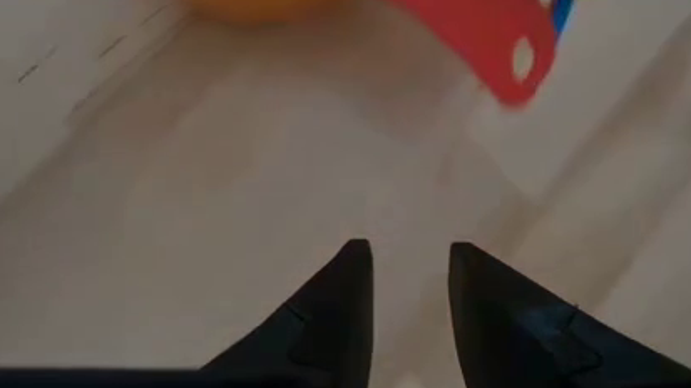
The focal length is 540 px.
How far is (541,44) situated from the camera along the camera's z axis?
0.495 feet

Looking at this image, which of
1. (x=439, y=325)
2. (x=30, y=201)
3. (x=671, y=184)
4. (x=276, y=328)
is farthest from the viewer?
(x=671, y=184)

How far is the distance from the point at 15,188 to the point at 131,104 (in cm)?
4.2

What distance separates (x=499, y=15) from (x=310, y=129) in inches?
2.91

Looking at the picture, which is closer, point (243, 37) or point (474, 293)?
point (474, 293)

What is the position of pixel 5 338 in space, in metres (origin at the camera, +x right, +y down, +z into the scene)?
(-0.103, 0.044, 0.169)

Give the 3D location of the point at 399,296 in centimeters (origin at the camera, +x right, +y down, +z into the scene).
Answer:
(2.0, 3.7, 19.6)

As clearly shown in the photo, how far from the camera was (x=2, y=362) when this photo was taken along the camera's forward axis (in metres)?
0.169

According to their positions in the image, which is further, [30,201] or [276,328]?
[30,201]

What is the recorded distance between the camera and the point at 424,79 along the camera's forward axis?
7.65 inches

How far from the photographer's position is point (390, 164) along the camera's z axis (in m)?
0.193

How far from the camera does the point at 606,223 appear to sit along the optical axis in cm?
21.4

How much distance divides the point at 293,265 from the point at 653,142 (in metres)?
0.155

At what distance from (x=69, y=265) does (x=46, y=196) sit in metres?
0.022

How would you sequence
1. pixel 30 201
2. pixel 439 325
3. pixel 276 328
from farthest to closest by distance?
pixel 439 325 → pixel 30 201 → pixel 276 328

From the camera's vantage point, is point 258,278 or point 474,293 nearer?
point 474,293

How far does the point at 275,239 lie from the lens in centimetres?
18.6

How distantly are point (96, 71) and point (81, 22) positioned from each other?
0.015 m

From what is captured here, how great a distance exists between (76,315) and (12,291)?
1.9 cm

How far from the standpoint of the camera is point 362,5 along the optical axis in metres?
0.188

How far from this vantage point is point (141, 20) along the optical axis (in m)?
0.172

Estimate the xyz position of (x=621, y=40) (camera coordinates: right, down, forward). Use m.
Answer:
(0.112, -0.062, 0.212)

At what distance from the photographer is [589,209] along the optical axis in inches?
8.37
